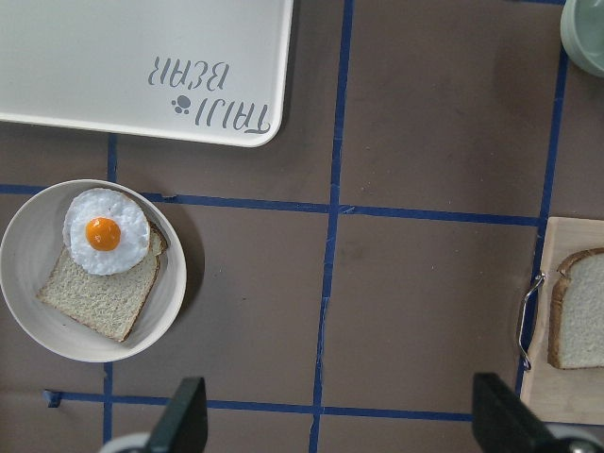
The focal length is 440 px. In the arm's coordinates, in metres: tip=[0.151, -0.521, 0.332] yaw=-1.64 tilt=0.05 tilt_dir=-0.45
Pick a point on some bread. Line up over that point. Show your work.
Bread: at (576, 346)
Where the gripper would land: (310, 259)
Error right in the image ~ 0.292 m
Error up in the image ~ -0.102 m
Image right, in the arm's axes = (cos(yaw), sin(yaw)) = (cos(-1.64), sin(-1.64)) = (-0.069, -0.998)
Image up, in the arm's axes = (-sin(yaw), cos(yaw)) = (0.998, -0.069)
Move = error right * image right + error up * image up = 0.292 * (-0.069, -0.998) + (-0.102) * (0.998, -0.069) = (-0.122, -0.284) m
Goal = tip + move = (0.151, -0.521) + (-0.122, -0.284) = (0.029, -0.805) m
Length of the move = sqrt((-0.122)**2 + (-0.284)**2) = 0.309 m
Lined up already (within 0.02 m)? 0.309 >= 0.02, so no
